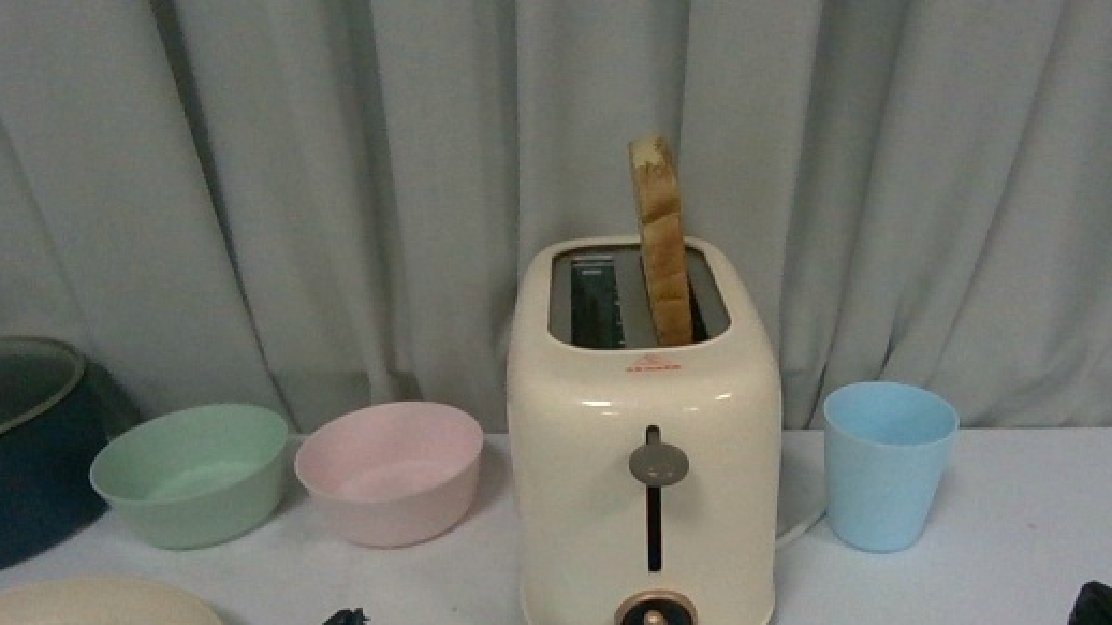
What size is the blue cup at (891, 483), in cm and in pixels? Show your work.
Actual size ≈ 10.1 cm
Edges: (891, 383), (891, 550)
Size in the image = 550 - 383 = 167 px
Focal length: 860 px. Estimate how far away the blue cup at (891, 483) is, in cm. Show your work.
Distance from the camera = focal length * actual size / size in the image = 860 * 10.1 / 167 = 52.0 cm
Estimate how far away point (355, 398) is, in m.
0.616
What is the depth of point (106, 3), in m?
0.459
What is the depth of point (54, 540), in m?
0.537
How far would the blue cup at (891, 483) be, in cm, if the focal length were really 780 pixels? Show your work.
Distance from the camera = focal length * actual size / size in the image = 780 * 10.1 / 167 = 47.2 cm
